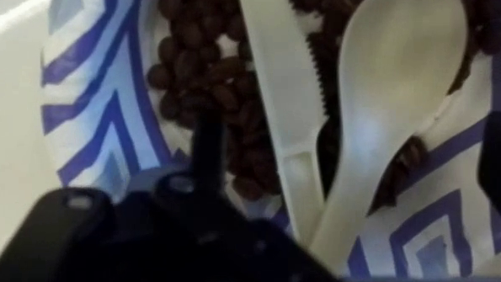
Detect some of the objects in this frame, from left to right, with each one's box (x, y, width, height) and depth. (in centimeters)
brown coffee bean: [146, 63, 27, 27]; 17.8 cm
brown coffee bean: [157, 35, 23, 31]; 17.7 cm
brown coffee bean: [159, 92, 21, 28]; 18.4 cm
brown coffee bean: [172, 50, 29, 35]; 17.7 cm
brown coffee bean: [199, 43, 22, 22]; 18.0 cm
brown coffee bean: [226, 15, 21, 27]; 17.9 cm
brown coffee bean: [232, 177, 32, 25]; 19.4 cm

